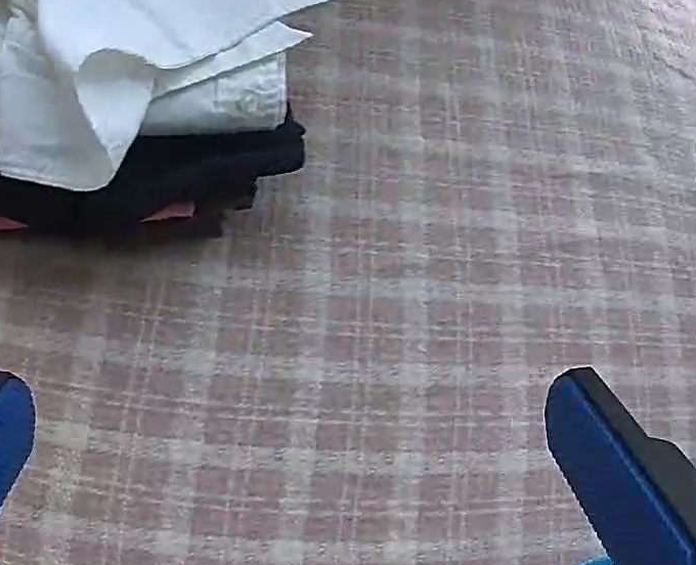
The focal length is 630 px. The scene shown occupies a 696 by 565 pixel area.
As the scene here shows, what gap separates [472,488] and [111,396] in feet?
0.513

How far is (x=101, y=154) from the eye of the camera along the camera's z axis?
197mm

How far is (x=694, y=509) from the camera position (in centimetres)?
7.3

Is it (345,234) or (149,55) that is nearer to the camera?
(149,55)

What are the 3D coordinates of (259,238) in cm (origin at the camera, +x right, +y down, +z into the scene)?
(-4.0, -1.9, 28.2)

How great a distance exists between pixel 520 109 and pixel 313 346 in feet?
0.590

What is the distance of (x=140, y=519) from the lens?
23.1 centimetres

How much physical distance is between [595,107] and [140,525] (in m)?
0.326

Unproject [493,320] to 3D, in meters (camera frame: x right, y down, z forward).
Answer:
(0.068, 0.019, 0.287)

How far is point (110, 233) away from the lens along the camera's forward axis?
0.251 m

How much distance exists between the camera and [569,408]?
10.6cm

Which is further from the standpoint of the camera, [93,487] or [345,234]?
[345,234]

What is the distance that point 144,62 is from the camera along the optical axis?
20.5 centimetres

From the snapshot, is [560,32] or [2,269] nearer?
[2,269]

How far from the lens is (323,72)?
32.2 cm

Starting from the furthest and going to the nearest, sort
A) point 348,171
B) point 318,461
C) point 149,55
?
1. point 348,171
2. point 318,461
3. point 149,55

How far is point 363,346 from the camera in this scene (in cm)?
27.3

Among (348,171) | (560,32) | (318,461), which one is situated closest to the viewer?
(318,461)

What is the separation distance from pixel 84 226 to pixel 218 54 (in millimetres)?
90

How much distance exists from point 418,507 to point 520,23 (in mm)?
290

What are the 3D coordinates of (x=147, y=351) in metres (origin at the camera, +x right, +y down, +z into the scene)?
(-0.083, 0.031, 0.255)

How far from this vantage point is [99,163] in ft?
0.650
